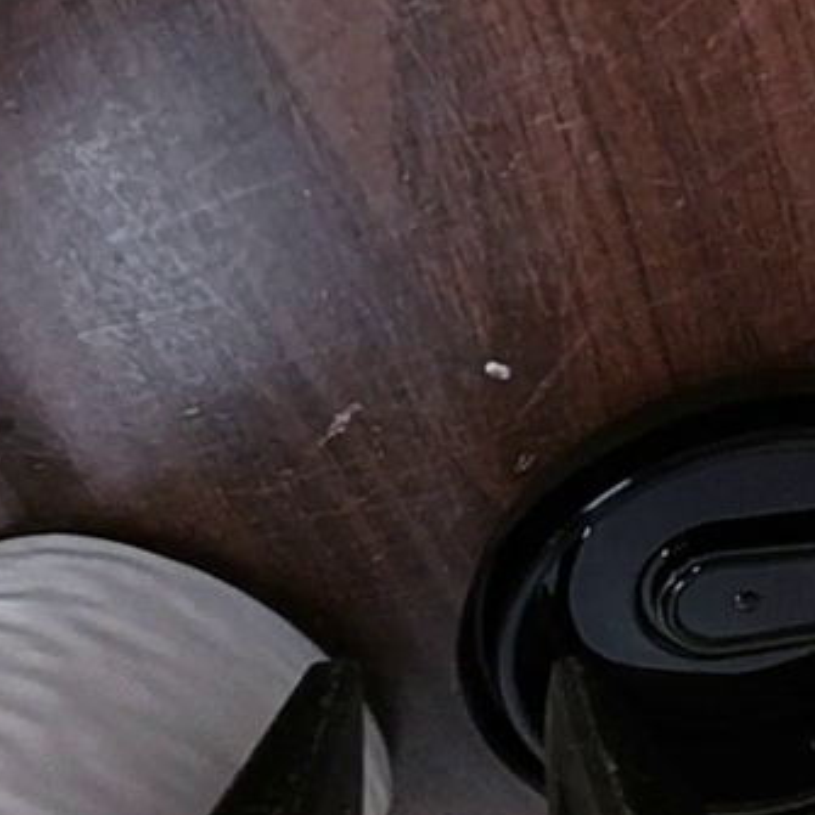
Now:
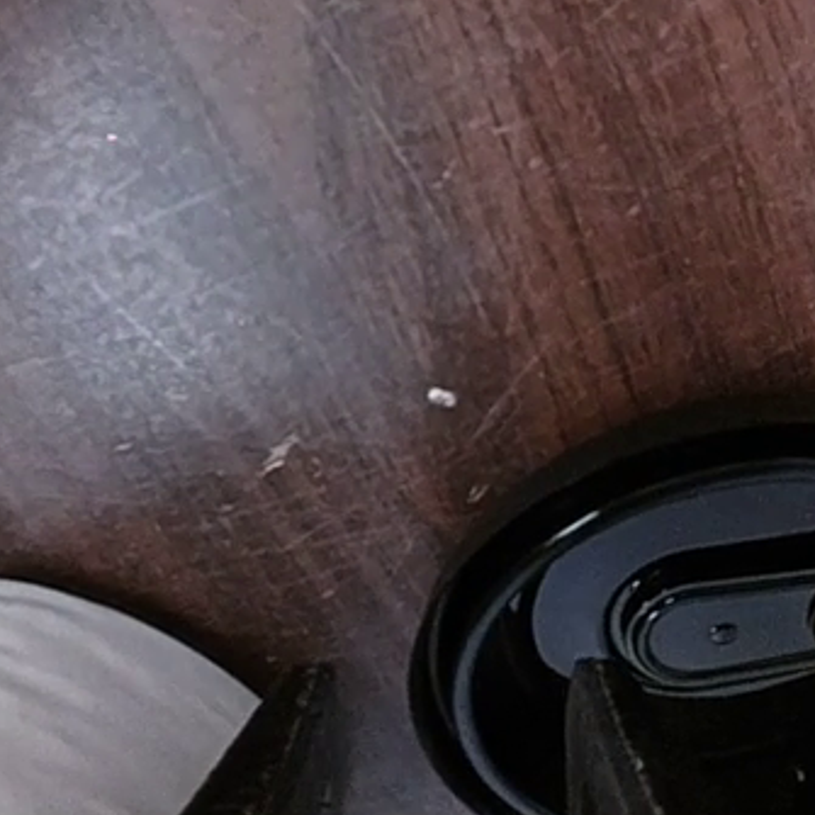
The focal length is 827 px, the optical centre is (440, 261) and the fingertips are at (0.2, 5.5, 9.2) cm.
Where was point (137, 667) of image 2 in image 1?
[211, 618]
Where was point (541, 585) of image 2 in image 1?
[579, 551]
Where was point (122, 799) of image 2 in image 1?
[200, 743]
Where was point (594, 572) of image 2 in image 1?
[628, 540]
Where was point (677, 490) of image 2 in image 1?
[705, 458]
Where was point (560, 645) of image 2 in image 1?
[595, 611]
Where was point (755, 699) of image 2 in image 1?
[773, 668]
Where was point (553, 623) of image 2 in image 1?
[589, 589]
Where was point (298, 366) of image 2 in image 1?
[365, 337]
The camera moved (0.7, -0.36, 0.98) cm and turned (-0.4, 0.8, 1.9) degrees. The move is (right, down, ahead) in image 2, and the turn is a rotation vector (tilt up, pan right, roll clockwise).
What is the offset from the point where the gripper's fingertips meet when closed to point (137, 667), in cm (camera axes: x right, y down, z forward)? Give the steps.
Same point in image 1: (211, 618)
Lens distortion: too large to triangulate
Depth ~ 10.8 cm
Right of the camera ~ -4.5 cm
Down from the camera ~ 6.1 cm
From the fingertips = (right, down, depth) - fingertips = (-4.5, 6.1, 10.8) - (0.2, 5.5, 9.2) = (-4.7, 0.6, 1.6) cm
If I closed now, would that point be between the fingertips? maybe
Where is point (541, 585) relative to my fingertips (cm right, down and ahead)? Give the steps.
Same point in image 1: (579, 551)
Lens distortion: too large to triangulate
Depth ~ 10.7 cm
Right of the camera ~ 1.4 cm
Down from the camera ~ 4.4 cm
From the fingertips = (right, down, depth) - fingertips = (1.4, 4.4, 10.7) - (0.2, 5.5, 9.2) = (1.2, -1.1, 1.5) cm
If I closed now, would that point be between the fingertips? no
